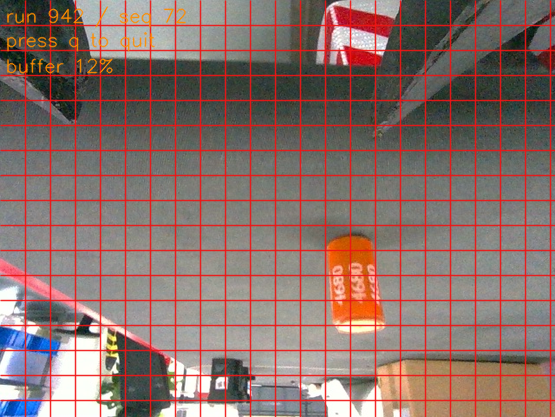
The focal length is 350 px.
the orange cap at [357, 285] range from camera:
303mm
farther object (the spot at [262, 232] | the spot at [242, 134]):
The spot at [262, 232]
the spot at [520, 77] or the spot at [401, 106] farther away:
The spot at [520, 77]
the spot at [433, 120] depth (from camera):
230mm
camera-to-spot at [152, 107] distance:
235mm
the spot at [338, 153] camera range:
240mm
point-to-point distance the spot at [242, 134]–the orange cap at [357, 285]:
166mm
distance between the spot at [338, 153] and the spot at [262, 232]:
124mm
